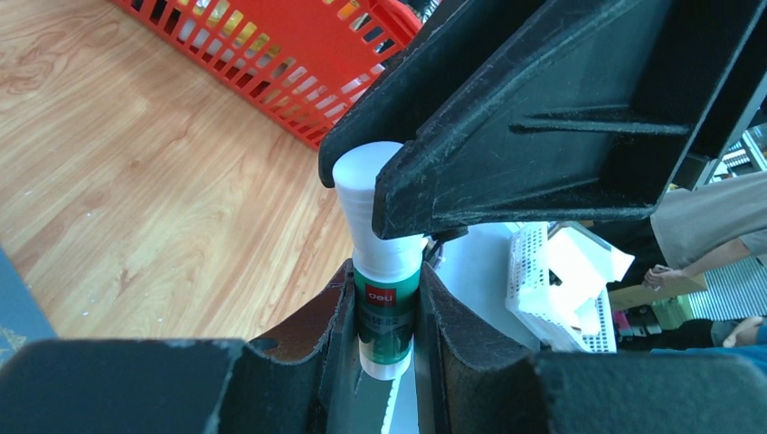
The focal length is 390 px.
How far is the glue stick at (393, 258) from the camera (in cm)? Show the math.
Actual size ~ 1.9 cm
Endpoints: (353, 265), (421, 255)
Apparent size = sqrt((421 - 353)**2 + (265 - 255)**2) = 69 px
Distance = focal length * actual size / apparent size = 390 * 1.9 / 69 = 10.7 cm
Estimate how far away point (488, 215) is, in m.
0.09
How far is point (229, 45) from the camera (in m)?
0.41
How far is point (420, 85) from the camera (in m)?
0.10
